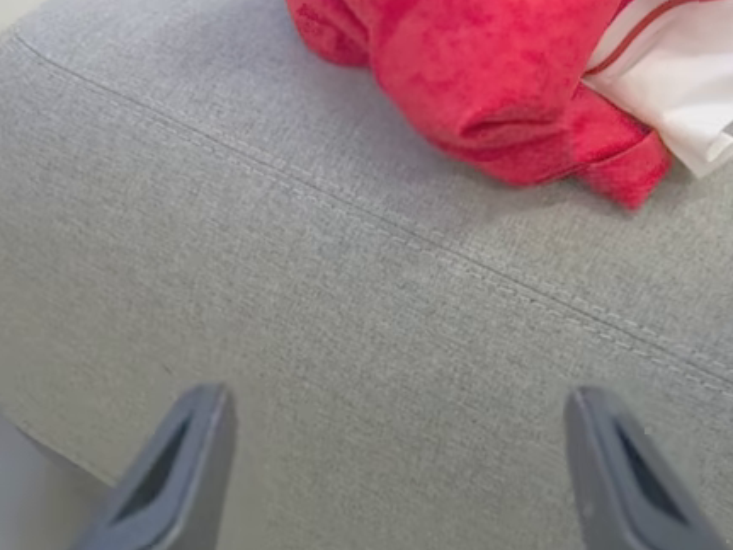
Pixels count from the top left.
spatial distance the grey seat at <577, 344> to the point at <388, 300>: 2.8 inches.
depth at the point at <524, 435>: 11.9 inches.
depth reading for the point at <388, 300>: 12.5 inches.
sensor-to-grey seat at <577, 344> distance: 11.7 inches.
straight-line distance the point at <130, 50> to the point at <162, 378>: 5.8 inches.
